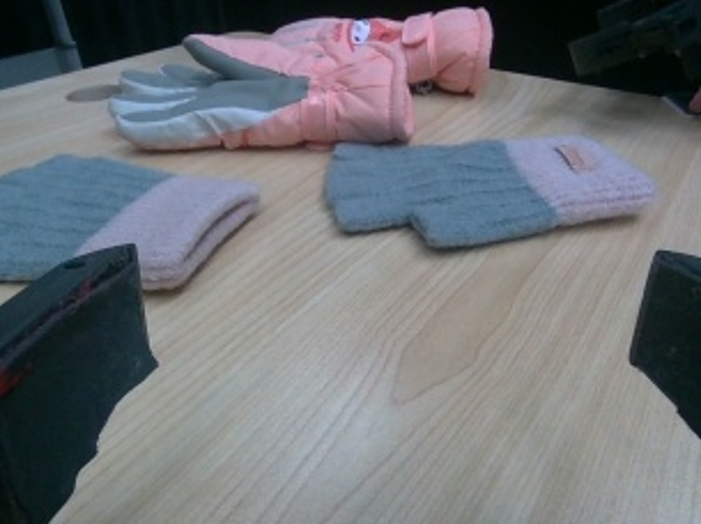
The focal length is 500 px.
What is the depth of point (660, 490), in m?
0.134
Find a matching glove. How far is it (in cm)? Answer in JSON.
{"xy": [483, 191], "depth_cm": 25.5}
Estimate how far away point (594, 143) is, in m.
0.287
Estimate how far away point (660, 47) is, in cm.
30.4
